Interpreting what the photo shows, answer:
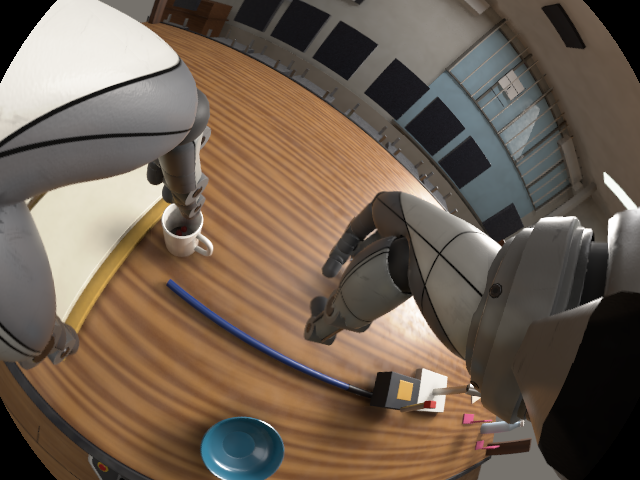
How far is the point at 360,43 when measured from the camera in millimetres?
1503

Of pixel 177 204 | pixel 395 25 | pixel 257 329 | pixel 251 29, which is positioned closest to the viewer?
pixel 177 204

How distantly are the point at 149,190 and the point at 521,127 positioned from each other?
13.580 feet

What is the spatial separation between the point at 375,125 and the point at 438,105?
1.257 m

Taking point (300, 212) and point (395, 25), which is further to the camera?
point (395, 25)

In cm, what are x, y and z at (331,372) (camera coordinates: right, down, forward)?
(2.6, 29.5, 41.5)

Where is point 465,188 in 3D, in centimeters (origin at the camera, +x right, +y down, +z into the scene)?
(252.4, -89.3, 306.0)

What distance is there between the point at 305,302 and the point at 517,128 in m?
3.888

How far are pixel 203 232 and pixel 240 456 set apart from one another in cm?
45.4

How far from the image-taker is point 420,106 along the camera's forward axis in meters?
2.438

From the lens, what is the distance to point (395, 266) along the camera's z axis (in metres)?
0.081

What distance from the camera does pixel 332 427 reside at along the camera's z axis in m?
0.343

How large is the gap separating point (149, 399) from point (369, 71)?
3.536m

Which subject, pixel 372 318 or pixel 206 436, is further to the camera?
pixel 206 436

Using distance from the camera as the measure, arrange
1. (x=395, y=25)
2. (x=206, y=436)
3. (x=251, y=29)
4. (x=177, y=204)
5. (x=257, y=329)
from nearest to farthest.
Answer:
(x=177, y=204) → (x=206, y=436) → (x=257, y=329) → (x=395, y=25) → (x=251, y=29)

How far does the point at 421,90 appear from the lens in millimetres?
1683

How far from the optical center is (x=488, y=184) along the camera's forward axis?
111.17 inches

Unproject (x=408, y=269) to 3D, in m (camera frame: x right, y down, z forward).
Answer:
(0.034, 0.011, 0.076)

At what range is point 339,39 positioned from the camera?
1519 millimetres

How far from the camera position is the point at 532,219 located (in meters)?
2.838

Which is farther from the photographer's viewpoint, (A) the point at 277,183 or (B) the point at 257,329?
(A) the point at 277,183

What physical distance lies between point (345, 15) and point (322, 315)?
3.531 metres

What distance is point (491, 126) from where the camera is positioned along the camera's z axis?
2.175m
